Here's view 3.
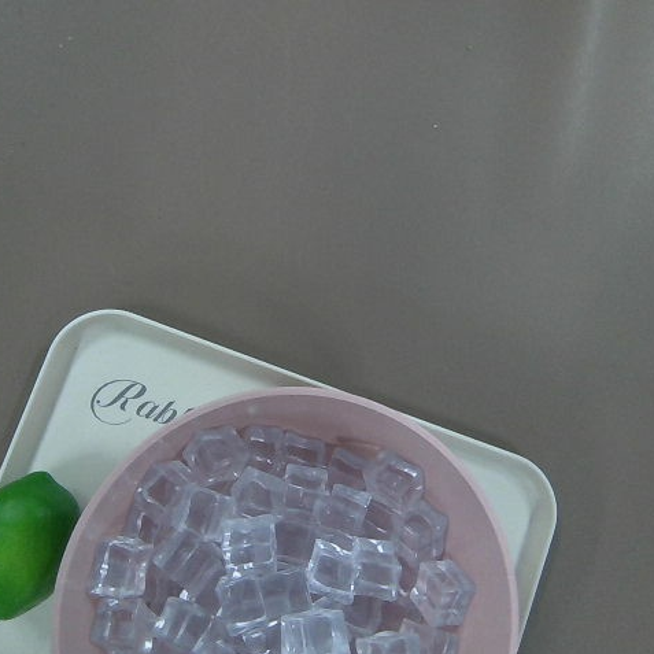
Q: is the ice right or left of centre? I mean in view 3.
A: right
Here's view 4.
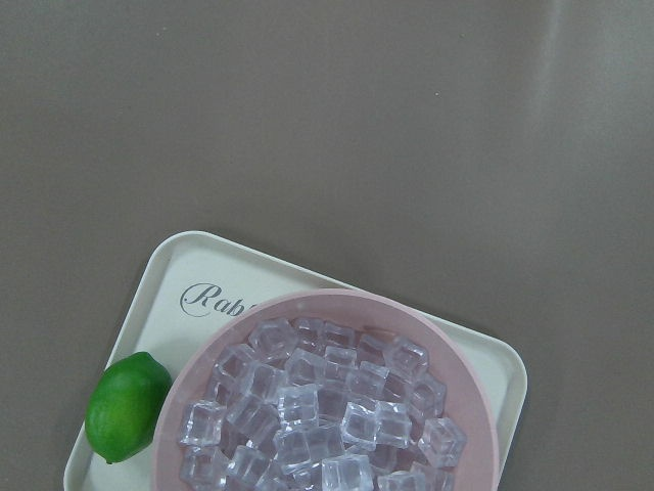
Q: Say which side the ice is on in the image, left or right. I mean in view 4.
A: right
